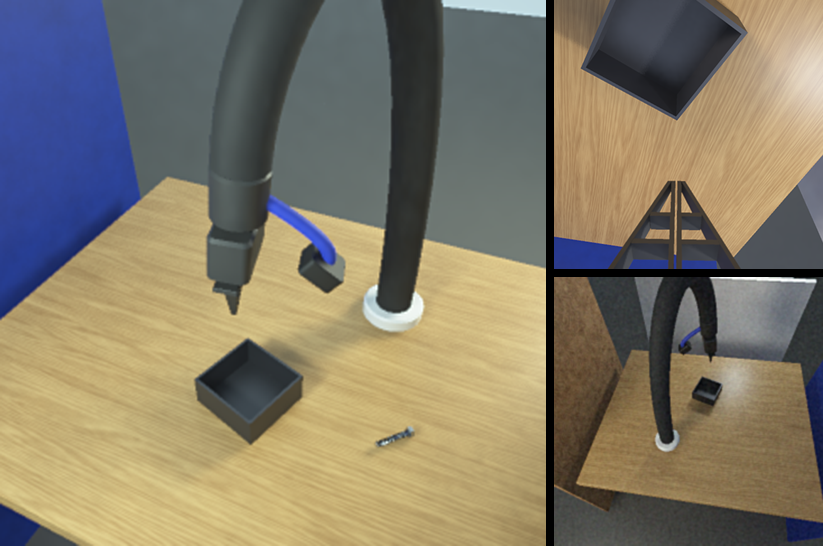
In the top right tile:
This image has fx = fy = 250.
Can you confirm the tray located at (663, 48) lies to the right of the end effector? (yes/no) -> no
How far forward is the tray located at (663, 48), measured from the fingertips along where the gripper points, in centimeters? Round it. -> approx. 17 centimeters
